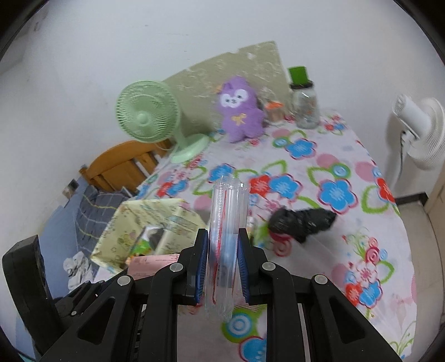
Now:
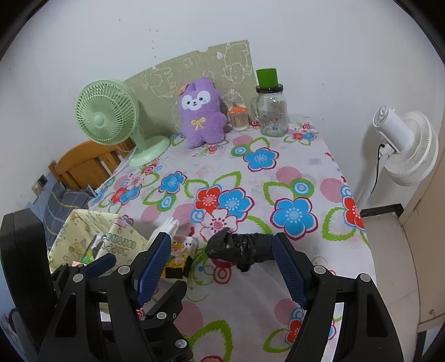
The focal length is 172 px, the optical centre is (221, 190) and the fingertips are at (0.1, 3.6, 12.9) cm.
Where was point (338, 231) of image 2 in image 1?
[375, 205]
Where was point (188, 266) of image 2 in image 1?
[251, 242]
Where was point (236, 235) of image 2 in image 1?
[293, 211]
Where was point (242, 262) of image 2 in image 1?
[301, 234]
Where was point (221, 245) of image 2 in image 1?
[283, 220]
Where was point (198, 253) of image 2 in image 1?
[256, 231]
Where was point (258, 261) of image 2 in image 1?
[313, 233]
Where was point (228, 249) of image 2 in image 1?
[289, 223]
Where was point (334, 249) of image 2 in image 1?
[373, 220]
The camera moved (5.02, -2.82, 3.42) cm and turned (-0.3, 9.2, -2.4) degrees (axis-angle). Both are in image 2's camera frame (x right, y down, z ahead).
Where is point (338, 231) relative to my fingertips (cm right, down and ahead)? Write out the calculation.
Match in image 1: (375, 205)
Lens distortion: too large to triangulate
Estimated depth ~ 22.0 cm
Right of the camera ~ 18.6 cm
Down from the camera ~ 6.4 cm
From the fingertips = (right, down, depth) - fingertips = (18.6, 6.4, 22.0) - (0.1, 3.6, 12.9) = (18.5, 2.8, 9.1) cm
Between the fingers? no
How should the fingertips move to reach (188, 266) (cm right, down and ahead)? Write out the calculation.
Match in image 1: (251, 242)
Lens distortion: too large to triangulate
Estimated depth ~ 23.6 cm
Right of the camera ~ -4.8 cm
Down from the camera ~ 11.2 cm
From the fingertips = (right, down, depth) - fingertips = (-4.8, 11.2, 23.6) - (0.1, 3.6, 12.9) = (-4.9, 7.6, 10.7) cm
Between the fingers? no
